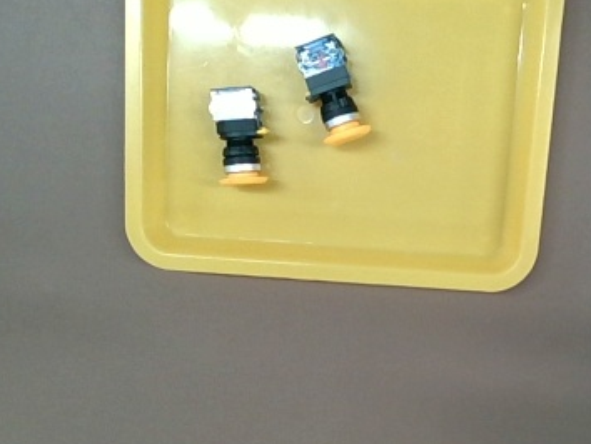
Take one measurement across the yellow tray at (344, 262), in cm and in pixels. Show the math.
Actual span ≈ 33.6 cm
Edge pixels: (125, 94), (552, 122)
Span in pixels = √((552 - 125)² + (122 - 94)²) = 428 px
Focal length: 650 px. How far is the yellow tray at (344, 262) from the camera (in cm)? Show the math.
Depth = focal length × actual span / span in pixels = 650 × 33.6 / 428 = 51.0 cm
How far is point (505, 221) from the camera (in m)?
0.541
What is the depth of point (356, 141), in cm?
53.3
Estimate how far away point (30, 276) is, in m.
0.554
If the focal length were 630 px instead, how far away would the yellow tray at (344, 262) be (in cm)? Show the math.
Depth = focal length × actual span / span in pixels = 630 × 33.6 / 428 = 49.5 cm
